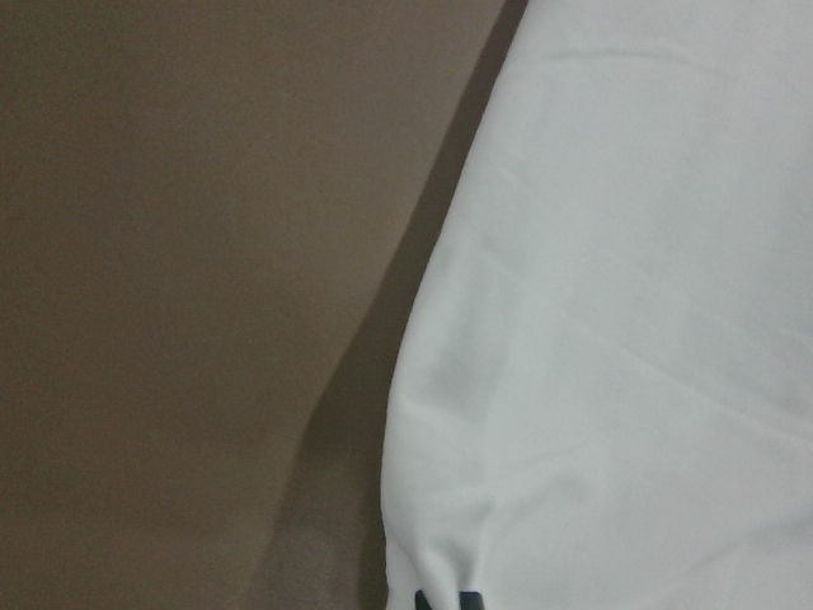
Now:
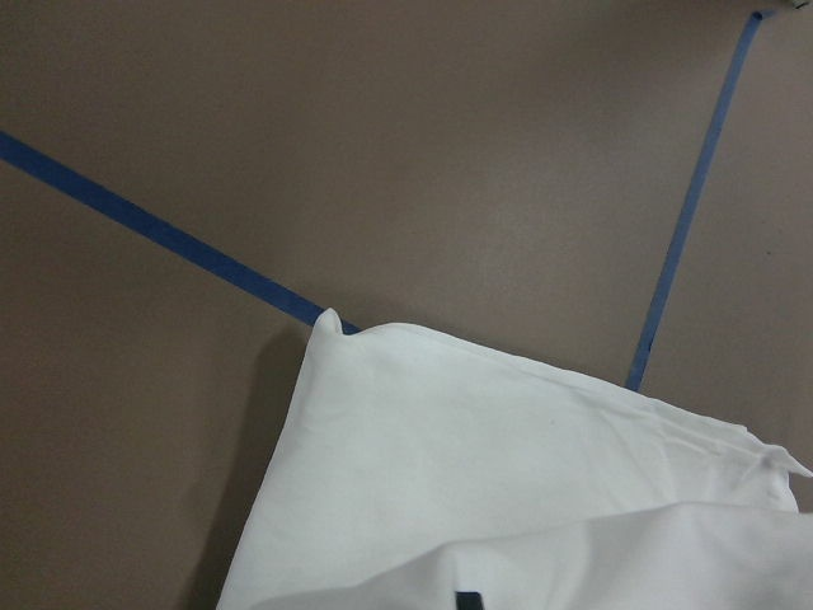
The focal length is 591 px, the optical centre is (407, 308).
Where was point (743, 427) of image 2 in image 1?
out of view
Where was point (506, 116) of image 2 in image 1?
out of view
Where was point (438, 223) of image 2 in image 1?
out of view
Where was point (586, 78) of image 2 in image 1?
out of view
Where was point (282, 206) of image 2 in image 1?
out of view
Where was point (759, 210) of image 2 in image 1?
out of view
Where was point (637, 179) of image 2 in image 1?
out of view
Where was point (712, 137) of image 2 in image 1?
out of view
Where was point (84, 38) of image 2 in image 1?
out of view
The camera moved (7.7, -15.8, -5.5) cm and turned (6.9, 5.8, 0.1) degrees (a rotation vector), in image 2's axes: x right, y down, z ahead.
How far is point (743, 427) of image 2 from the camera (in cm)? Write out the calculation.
In image 1: out of view, so can't triangulate
Estimated depth ≈ 36.4 cm
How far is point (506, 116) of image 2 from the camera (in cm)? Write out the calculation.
In image 1: out of view, so can't triangulate
Estimated depth ≈ 32.8 cm
